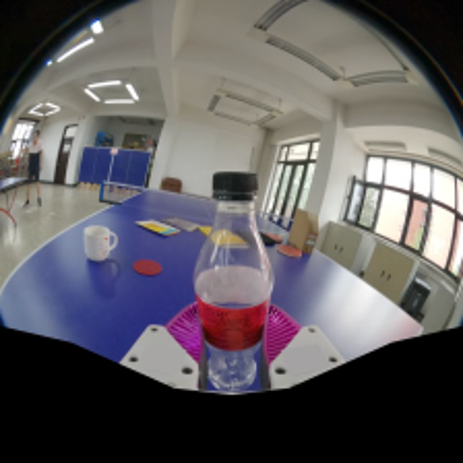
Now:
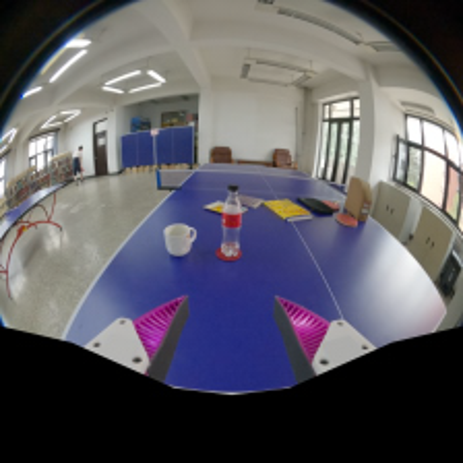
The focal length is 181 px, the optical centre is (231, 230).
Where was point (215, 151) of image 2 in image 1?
[166, 182]
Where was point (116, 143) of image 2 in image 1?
[78, 154]
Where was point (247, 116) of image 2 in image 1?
[204, 151]
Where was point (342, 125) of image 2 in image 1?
[296, 167]
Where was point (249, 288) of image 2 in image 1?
[162, 307]
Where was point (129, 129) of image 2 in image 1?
[93, 142]
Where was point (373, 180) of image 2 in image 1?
[321, 220]
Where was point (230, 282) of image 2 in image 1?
[141, 297]
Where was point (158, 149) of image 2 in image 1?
[113, 170]
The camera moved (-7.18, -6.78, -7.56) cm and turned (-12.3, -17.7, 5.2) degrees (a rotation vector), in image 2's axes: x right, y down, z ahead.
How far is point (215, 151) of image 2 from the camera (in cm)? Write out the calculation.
Same point in image 1: (166, 182)
Lens distortion: too large to triangulate
Depth by eye ≈ 563.8 cm
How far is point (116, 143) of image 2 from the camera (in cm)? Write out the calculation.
Same point in image 1: (78, 154)
Lens distortion: too large to triangulate
Depth by eye ≈ 560.3 cm
